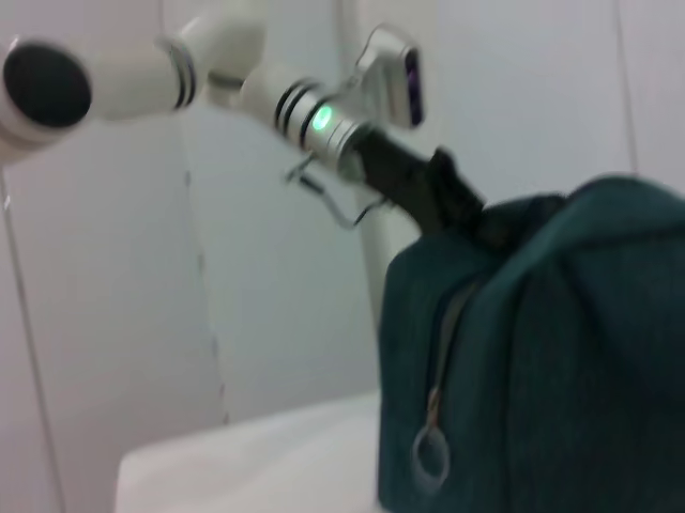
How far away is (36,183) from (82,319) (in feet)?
0.855

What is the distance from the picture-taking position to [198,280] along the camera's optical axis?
1244 millimetres

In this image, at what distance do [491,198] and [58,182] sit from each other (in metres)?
0.792

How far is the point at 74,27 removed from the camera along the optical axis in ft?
3.687

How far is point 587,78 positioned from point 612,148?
77mm

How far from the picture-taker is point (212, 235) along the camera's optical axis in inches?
48.61

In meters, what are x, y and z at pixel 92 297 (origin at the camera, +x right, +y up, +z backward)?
(-0.480, -0.074, -1.219)

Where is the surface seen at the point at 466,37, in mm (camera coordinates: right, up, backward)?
(148, 281, -830)

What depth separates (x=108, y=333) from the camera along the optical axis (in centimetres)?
123.1

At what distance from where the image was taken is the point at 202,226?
1.230m

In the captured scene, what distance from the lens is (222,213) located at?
48.49 inches

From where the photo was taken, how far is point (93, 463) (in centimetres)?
124.5

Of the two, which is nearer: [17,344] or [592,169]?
[592,169]

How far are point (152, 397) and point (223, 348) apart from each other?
161 millimetres

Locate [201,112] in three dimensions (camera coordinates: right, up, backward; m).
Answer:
(-0.274, 0.269, -1.203)

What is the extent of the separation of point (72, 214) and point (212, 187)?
0.839 feet

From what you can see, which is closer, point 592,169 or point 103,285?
point 592,169

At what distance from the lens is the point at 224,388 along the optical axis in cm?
127.0

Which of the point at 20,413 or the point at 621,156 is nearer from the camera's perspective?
the point at 621,156

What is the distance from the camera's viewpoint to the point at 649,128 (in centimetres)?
61.2

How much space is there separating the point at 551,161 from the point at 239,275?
695 millimetres
